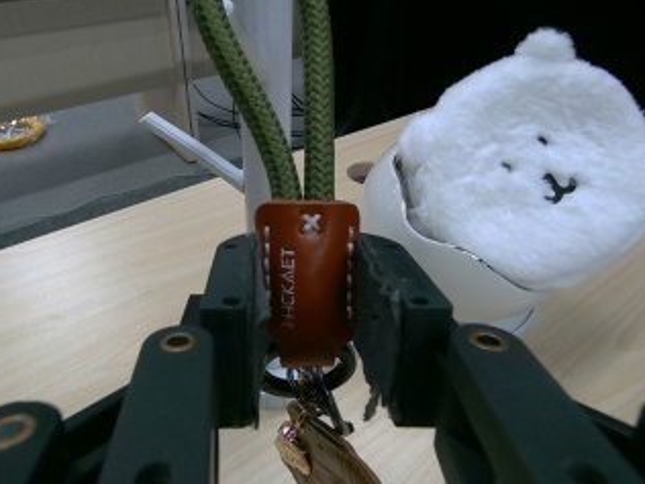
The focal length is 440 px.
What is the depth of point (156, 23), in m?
1.403
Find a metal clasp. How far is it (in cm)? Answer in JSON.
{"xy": [313, 393], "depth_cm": 9.5}
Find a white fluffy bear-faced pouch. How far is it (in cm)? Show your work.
Location: (527, 182)
Edges: (459, 82), (606, 263)
Size in the image = sqrt((606 - 459)^2 + (263 - 82)^2) = 233 px
Actual size: about 12.4 cm
Depth = focal length * actual size / size in the image = 440 * 12.4 / 233 = 23.4 cm
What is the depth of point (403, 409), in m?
0.076
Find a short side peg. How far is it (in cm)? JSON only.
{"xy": [186, 143], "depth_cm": 18.6}
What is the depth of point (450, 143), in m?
0.241
